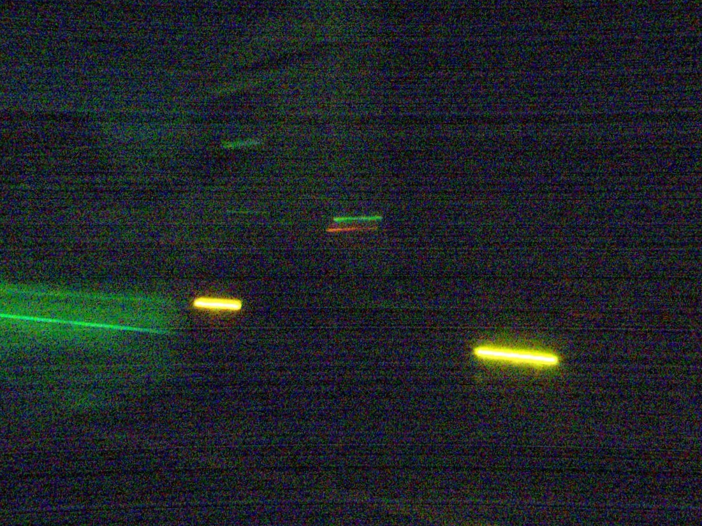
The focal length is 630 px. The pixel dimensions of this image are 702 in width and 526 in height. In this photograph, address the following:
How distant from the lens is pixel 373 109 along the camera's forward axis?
15.9 ft

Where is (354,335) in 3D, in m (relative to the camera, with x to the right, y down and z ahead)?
(0.03, 0.54, 4.94)

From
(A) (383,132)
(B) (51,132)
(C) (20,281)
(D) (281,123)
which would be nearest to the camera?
(A) (383,132)

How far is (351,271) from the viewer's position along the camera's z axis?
16.0ft

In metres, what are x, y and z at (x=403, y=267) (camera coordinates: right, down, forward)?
(0.40, 0.03, 4.64)

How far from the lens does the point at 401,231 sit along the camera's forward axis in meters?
4.74

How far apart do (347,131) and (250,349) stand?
2.05 meters

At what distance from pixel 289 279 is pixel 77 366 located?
3.41 metres

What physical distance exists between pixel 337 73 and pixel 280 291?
5.96 feet

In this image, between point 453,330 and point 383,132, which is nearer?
point 453,330

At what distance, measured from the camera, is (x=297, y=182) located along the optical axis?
17.4 feet

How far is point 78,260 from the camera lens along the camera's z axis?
687 inches

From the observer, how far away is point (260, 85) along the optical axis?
575 cm

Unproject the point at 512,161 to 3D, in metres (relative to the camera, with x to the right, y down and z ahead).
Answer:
(1.08, -0.65, 4.11)

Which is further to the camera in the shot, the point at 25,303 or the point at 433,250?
the point at 25,303

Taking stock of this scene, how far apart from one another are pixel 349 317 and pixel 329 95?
175 centimetres

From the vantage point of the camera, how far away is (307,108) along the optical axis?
17.0 feet

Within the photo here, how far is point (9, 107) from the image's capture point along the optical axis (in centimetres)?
3034

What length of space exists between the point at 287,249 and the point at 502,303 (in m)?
1.86

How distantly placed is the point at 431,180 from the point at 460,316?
0.98 m

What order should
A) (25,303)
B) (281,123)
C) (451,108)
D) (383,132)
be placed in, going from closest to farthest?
(451,108) < (383,132) < (281,123) < (25,303)

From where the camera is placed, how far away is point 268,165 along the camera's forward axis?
217 inches

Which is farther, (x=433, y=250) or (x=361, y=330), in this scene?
(x=361, y=330)
